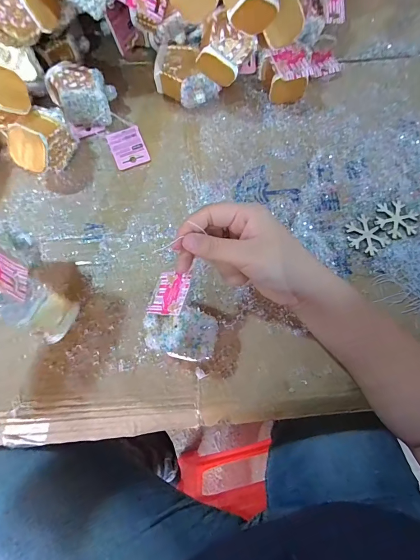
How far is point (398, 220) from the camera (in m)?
0.420
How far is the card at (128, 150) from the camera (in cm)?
45.9
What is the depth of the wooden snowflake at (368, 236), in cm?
41.8
